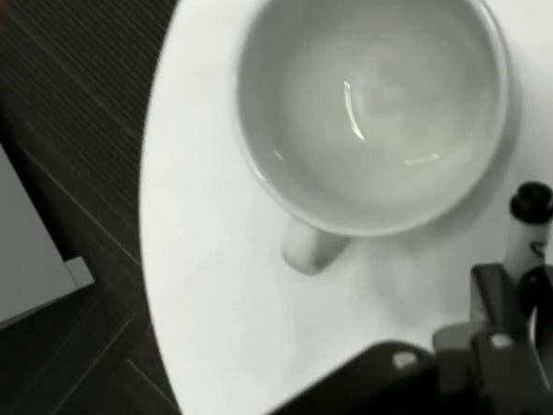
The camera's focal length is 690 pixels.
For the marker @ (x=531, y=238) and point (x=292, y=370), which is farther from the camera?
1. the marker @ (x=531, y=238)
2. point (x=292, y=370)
2
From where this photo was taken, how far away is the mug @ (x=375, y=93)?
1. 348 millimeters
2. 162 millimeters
1
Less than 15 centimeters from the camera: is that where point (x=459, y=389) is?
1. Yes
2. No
1
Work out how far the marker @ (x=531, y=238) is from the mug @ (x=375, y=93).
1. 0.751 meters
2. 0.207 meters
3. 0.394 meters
2
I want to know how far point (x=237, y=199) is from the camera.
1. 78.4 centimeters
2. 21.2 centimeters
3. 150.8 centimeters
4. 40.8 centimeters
4
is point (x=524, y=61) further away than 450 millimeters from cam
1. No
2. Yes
1
